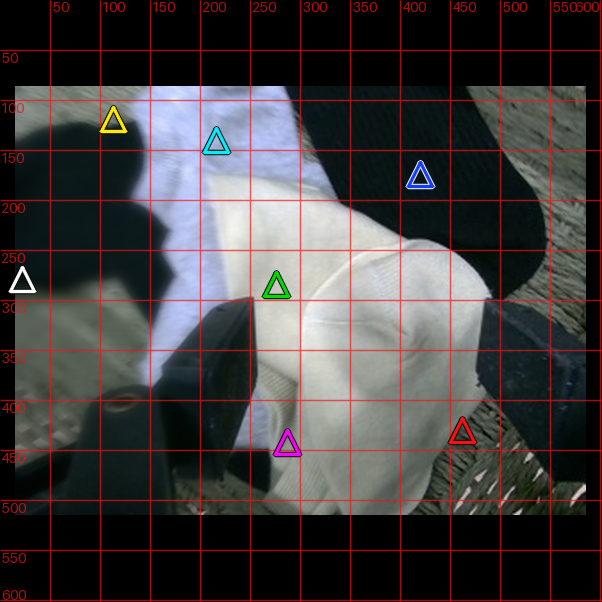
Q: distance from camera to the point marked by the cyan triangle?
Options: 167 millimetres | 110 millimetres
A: 167 millimetres
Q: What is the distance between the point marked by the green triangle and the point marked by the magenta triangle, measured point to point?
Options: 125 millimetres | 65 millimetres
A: 65 millimetres
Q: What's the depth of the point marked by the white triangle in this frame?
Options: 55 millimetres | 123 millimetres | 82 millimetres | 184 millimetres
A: 184 millimetres
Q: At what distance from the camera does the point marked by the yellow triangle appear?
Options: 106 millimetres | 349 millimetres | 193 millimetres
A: 193 millimetres
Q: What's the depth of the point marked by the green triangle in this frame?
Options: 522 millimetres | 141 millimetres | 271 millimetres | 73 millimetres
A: 141 millimetres
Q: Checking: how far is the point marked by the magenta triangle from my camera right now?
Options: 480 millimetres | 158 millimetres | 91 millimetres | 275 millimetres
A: 158 millimetres
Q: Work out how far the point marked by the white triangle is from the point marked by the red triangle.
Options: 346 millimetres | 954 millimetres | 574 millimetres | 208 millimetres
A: 208 millimetres
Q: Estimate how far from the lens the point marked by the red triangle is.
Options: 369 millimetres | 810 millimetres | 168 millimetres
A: 168 millimetres
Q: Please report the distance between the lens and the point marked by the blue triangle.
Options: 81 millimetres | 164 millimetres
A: 164 millimetres
